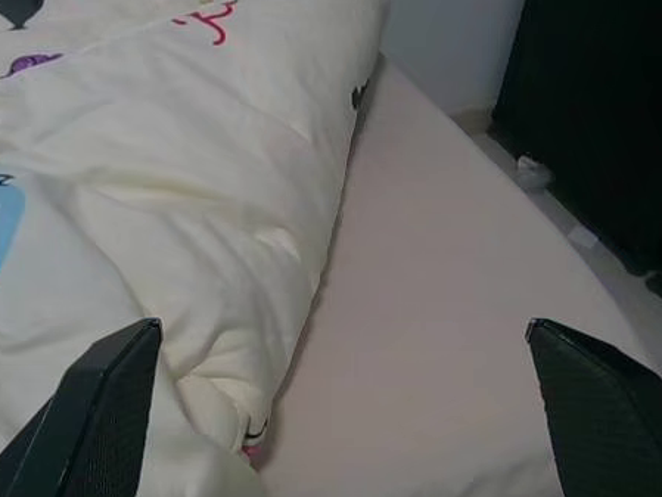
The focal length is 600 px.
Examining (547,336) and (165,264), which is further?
(165,264)

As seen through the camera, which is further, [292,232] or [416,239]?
[416,239]

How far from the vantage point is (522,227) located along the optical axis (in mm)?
433

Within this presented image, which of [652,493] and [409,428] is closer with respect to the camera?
[652,493]

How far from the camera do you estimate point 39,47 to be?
0.56 meters

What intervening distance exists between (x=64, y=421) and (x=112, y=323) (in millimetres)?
153

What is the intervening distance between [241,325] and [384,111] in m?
0.32

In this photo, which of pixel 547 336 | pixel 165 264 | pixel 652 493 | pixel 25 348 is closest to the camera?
pixel 652 493

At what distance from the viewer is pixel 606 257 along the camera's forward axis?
105.8 cm

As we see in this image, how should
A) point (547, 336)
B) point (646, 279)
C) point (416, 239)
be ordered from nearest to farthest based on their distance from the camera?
point (547, 336), point (416, 239), point (646, 279)

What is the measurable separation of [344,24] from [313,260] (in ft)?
0.69

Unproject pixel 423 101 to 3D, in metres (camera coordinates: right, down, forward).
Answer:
(0.084, -0.135, 0.556)

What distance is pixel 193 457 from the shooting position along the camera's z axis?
0.20 meters

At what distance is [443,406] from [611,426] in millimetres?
242

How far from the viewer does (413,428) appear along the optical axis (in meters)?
0.31

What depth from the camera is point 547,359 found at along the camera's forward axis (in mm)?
110

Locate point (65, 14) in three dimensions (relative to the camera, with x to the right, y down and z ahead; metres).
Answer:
(-0.274, -0.242, 0.600)

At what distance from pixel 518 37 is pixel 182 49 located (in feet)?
2.88

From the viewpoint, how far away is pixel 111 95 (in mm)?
342

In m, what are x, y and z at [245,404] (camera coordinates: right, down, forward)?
(-0.039, 0.071, 0.269)

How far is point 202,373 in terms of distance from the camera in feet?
0.84

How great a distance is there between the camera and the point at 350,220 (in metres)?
0.42

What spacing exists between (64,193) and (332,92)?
0.21 meters
